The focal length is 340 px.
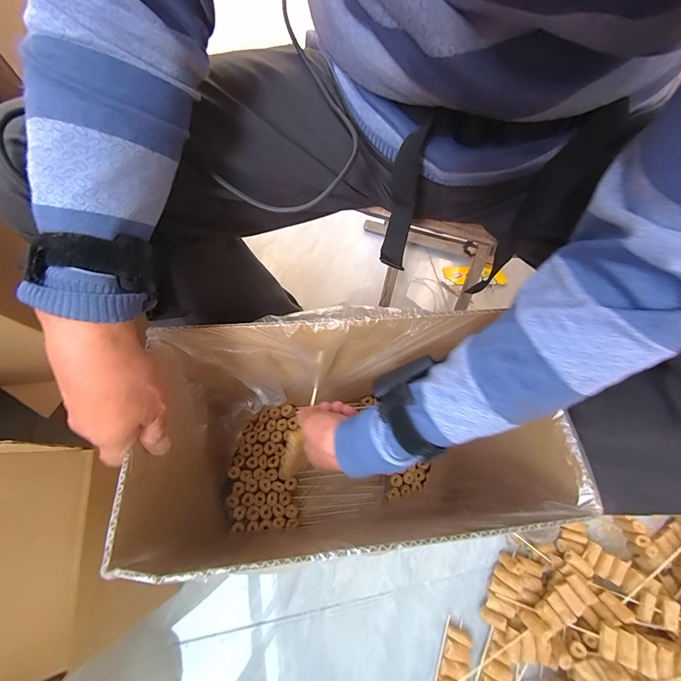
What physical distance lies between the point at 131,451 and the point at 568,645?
0.626 metres

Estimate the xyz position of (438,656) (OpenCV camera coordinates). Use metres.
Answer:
(0.141, 0.451, 0.481)

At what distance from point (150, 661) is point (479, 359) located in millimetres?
572

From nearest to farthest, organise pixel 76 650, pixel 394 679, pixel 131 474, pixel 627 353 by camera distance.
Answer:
pixel 627 353
pixel 131 474
pixel 76 650
pixel 394 679

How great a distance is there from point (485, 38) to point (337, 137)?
158mm

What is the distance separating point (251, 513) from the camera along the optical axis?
0.501 meters

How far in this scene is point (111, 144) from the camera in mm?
202

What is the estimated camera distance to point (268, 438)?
0.544 meters

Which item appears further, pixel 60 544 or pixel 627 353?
pixel 60 544

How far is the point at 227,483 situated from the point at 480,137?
1.782 feet

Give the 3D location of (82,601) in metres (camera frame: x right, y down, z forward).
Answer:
(-0.245, 0.248, 0.319)

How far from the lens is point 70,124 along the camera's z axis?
0.192 meters

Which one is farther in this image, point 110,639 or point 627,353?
point 110,639

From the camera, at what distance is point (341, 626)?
0.496 m

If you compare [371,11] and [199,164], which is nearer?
[371,11]

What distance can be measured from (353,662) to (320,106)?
702 millimetres

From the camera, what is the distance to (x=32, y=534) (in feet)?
0.970

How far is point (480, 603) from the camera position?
51.3 cm

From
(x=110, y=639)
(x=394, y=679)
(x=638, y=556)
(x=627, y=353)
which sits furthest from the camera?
(x=638, y=556)

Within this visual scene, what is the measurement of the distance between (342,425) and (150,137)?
0.267 metres

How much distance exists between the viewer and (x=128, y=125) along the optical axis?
0.203 meters

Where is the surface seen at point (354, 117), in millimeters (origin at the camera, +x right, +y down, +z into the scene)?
(14, -215, 325)

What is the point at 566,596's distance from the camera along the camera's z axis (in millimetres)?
481
